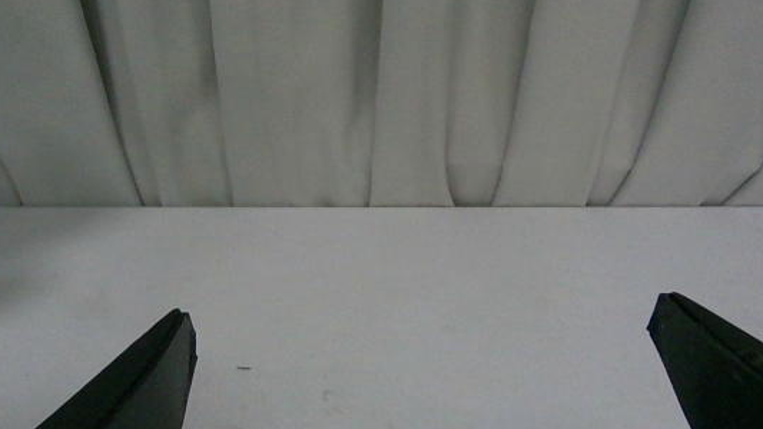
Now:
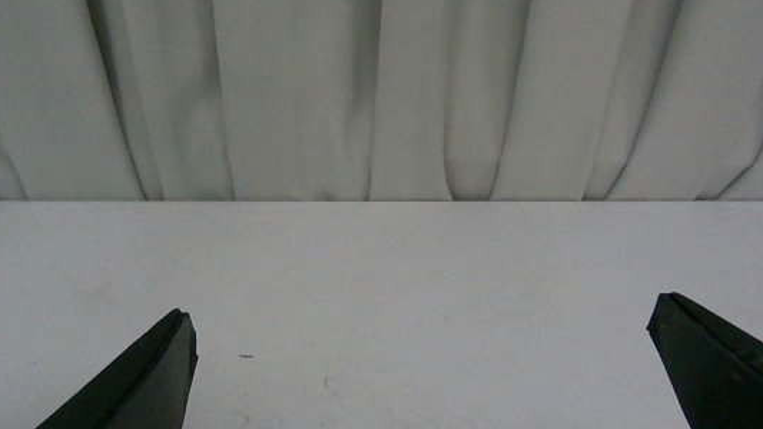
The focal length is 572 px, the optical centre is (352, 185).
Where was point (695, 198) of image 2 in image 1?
[700, 203]
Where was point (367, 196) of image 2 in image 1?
[367, 202]
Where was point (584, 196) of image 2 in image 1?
[588, 202]
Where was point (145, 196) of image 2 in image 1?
[142, 202]
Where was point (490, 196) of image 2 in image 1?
[492, 202]
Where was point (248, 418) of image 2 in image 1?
out of view
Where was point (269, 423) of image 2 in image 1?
out of view
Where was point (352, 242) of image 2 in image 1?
[352, 249]
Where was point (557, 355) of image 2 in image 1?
[561, 367]
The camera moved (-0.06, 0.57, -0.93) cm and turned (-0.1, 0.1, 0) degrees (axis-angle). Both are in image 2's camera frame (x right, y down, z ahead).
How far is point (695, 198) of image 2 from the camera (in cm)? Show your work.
In image 1: (700, 203)
Lens distortion: small
Corrected for the turn = (700, 203) rotated by (0.1, -0.1, 0) degrees = (699, 202)
Parallax in x = 699 - 695 = 4 px, too small to triangulate
Estimated depth ≈ 61.0 cm
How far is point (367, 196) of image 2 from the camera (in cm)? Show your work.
In image 1: (367, 202)
Lens distortion: small
Corrected for the turn = (367, 202) rotated by (0.1, -0.1, 0) degrees = (366, 201)
Parallax in y = 201 - 196 = 5 px, too small to triangulate
Estimated depth ≈ 61.5 cm
